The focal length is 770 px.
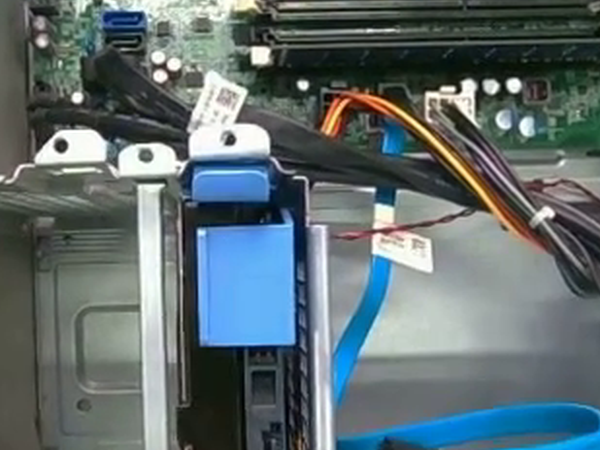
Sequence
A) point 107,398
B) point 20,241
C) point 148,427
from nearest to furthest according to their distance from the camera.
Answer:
point 148,427 < point 20,241 < point 107,398

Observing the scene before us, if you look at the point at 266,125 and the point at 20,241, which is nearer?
the point at 266,125

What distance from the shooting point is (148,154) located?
0.17 meters

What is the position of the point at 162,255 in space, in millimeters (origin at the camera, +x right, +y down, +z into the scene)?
(-31, 7, 169)

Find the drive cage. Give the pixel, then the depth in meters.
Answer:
(154, 371), 0.167 meters

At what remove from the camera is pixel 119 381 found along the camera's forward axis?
31.4 centimetres

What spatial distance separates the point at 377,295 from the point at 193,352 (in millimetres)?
103

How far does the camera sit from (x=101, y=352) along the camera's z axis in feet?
1.03

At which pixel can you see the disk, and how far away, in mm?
[249, 371], 171 mm

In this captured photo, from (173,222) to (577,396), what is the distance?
0.23 metres

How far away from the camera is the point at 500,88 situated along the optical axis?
1.035ft

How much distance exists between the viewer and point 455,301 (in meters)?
0.33

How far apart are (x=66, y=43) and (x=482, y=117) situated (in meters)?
0.17

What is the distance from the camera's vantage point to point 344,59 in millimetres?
297

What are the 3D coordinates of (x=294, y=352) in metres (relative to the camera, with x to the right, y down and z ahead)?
(-0.002, 0.029, 0.175)

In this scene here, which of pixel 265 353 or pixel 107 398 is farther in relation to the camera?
pixel 107 398

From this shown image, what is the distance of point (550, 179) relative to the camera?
328 mm

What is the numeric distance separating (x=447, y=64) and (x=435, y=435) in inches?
6.19

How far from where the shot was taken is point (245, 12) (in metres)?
0.30
